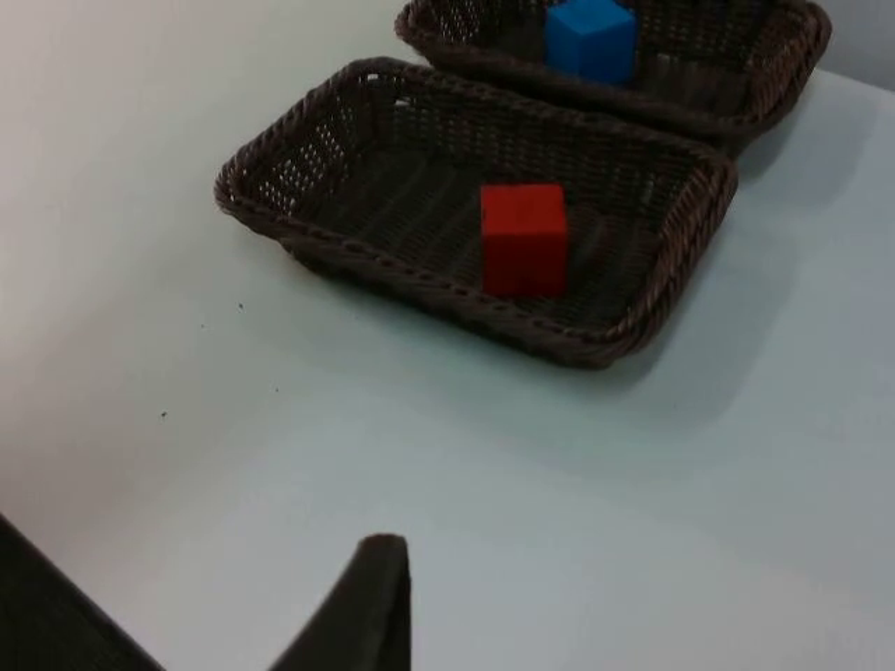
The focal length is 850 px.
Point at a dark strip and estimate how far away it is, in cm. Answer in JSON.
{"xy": [42, 615], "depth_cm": 41.0}
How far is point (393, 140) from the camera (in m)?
0.633
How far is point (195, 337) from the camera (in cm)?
53.3
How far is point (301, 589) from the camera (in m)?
0.418
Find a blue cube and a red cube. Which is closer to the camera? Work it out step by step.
Blue cube: pixel (590, 37), depth ~ 62.3 cm
Red cube: pixel (525, 238), depth ~ 49.2 cm
Compare the depths: 49.2 < 62.3
Answer: red cube
